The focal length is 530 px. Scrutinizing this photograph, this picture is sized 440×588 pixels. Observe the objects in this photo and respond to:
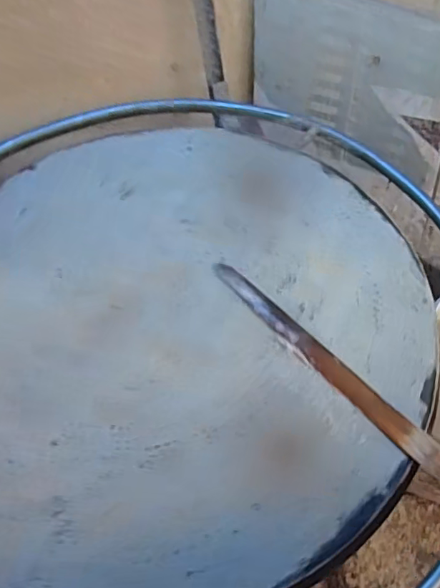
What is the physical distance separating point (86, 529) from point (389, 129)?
79.2 cm

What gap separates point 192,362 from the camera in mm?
612

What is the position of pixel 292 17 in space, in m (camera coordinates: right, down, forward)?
(0.130, -0.440, 0.920)

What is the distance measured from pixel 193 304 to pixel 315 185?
24.9cm

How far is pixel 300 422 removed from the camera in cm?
56.3

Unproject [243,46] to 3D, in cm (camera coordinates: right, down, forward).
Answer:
(5.4, -42.4, 100.3)

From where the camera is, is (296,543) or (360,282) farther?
(360,282)

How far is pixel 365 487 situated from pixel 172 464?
0.208 meters

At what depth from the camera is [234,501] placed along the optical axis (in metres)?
0.531

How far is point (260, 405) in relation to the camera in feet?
1.900

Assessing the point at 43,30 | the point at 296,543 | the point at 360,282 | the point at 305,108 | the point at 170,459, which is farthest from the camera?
the point at 305,108

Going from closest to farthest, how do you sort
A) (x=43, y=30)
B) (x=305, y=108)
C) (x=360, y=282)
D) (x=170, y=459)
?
(x=170, y=459) < (x=360, y=282) < (x=43, y=30) < (x=305, y=108)

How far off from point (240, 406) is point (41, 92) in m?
0.661

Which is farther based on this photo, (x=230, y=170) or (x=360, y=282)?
(x=230, y=170)

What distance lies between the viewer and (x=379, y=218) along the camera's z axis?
0.705 metres

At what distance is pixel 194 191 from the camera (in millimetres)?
765

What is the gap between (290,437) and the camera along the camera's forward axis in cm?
55.7

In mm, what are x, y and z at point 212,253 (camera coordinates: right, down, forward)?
(-2, -44, 696)

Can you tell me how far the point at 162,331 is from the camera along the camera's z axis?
634 millimetres

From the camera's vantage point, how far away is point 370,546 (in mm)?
1023

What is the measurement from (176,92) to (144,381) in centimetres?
62.3

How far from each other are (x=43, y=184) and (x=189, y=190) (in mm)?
202
